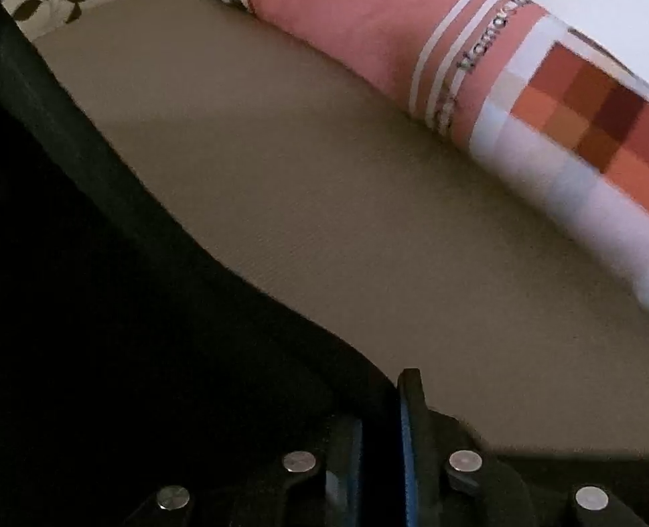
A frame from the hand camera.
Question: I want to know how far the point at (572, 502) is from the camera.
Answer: About 5.7 cm.

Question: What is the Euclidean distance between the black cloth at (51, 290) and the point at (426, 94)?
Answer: About 34.1 cm.

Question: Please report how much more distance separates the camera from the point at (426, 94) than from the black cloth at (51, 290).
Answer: About 15.6 cm.

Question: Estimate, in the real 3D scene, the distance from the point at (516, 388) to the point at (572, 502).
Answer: About 22.7 cm.

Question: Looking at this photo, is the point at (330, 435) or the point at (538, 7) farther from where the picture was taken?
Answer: The point at (538, 7).

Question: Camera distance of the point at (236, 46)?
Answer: About 45.1 cm.

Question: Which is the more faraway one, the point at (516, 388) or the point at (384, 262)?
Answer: The point at (384, 262).

